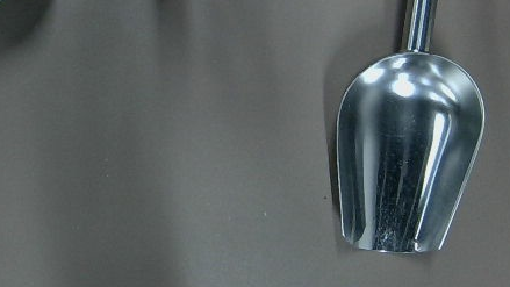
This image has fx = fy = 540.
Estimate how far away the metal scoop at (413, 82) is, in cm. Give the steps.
Physical size ≈ 7.7 cm
Edges: (365, 70), (481, 99)
Apparent size = √((481 - 365)² + (99 - 70)²) = 120 px
Depth = focal length × physical size / apparent size = 540 × 7.7 / 120 = 34.6 cm
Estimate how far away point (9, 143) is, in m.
0.405
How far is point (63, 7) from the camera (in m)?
0.410
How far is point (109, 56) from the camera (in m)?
0.407
